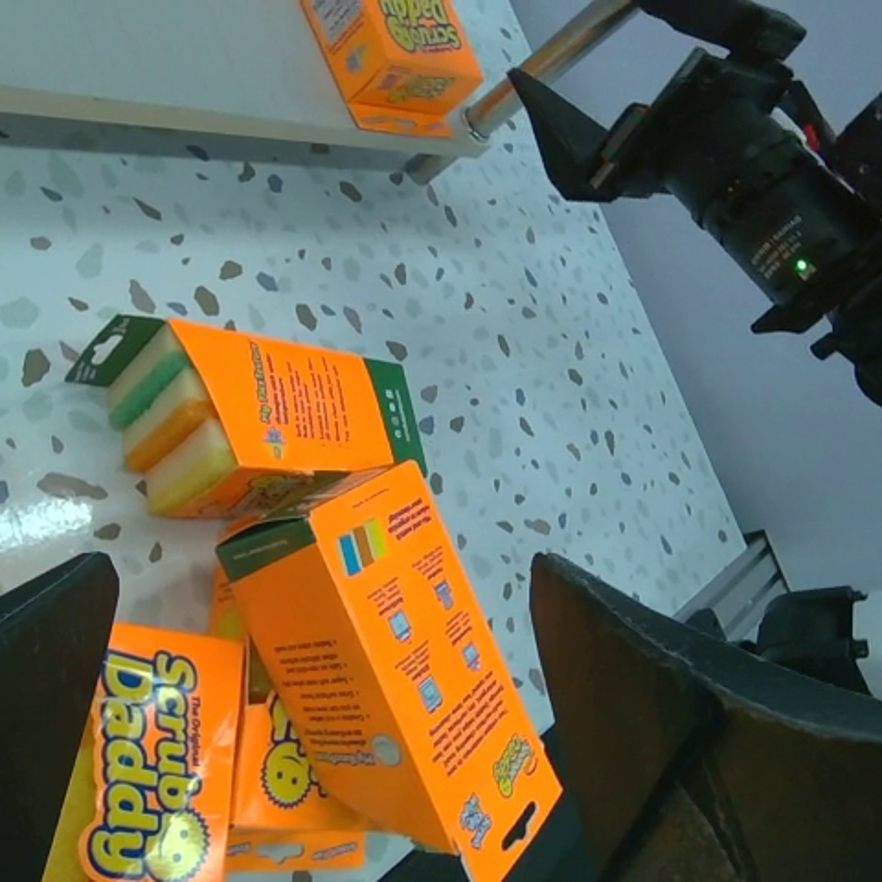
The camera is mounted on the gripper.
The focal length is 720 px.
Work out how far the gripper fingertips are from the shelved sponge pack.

Around 0.381 m

